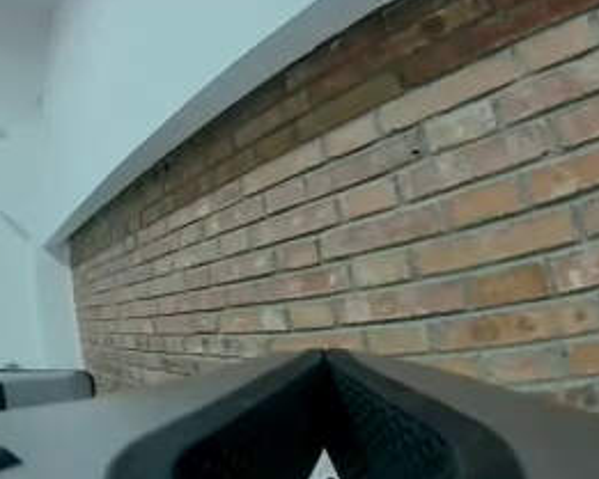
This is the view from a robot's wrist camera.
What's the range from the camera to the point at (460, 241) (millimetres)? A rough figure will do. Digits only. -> 458
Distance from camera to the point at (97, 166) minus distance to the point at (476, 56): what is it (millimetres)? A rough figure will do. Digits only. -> 604
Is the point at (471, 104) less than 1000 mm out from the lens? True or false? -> True
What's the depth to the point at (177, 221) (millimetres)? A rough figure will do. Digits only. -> 958
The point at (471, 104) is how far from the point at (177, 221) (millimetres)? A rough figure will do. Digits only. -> 803
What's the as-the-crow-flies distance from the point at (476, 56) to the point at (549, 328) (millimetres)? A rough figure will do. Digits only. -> 395
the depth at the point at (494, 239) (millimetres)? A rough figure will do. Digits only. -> 426
